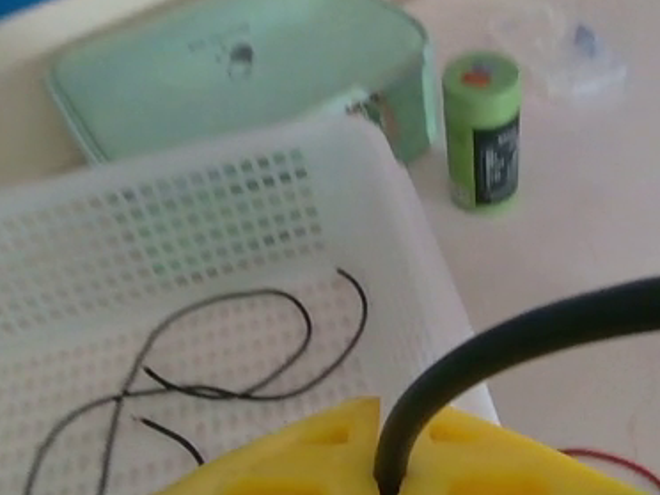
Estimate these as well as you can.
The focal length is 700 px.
**In terms of width, is the small green cylinder larger than 0.9 in?
1: No
2: Yes**
2: Yes

**Without touching the camera, which way should the small green cylinder be moved sideways so that it's centred horizontally in the frame?
1: right
2: left**
2: left

